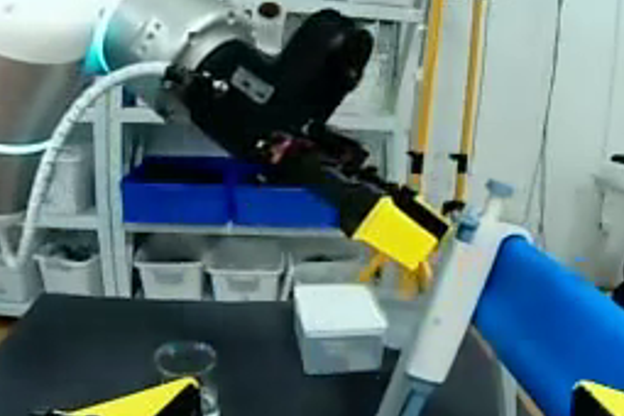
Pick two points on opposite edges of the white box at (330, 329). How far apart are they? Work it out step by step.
True size ≈ 11.3 cm
Endpoints: (294, 329), (387, 329)
Size in the image = 387 - 294 = 93 px
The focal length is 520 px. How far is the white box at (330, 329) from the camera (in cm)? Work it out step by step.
Depth = focal length × true size / size in the image = 520 × 11.3 / 93 = 63.2 cm
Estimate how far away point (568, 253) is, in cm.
288.7
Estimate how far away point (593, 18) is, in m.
2.56
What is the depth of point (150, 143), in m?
2.24
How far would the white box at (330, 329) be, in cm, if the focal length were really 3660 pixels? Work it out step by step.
Depth = focal length × true size / size in the image = 3660 × 11.3 / 93 = 444.7 cm
